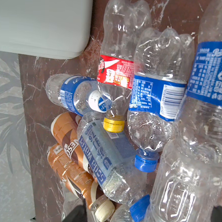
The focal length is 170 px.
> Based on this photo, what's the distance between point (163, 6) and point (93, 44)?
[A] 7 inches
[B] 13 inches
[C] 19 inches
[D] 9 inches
[A] 7 inches
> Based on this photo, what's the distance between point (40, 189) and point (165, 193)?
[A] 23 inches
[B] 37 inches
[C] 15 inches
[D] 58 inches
[A] 23 inches
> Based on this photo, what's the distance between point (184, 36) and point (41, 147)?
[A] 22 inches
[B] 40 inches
[A] 22 inches
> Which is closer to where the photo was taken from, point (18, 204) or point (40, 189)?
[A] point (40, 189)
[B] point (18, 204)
[A] point (40, 189)
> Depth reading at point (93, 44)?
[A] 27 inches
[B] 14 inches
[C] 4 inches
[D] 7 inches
[B] 14 inches
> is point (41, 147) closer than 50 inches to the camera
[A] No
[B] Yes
[B] Yes
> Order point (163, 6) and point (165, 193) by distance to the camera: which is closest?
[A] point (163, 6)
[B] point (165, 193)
[B] point (165, 193)
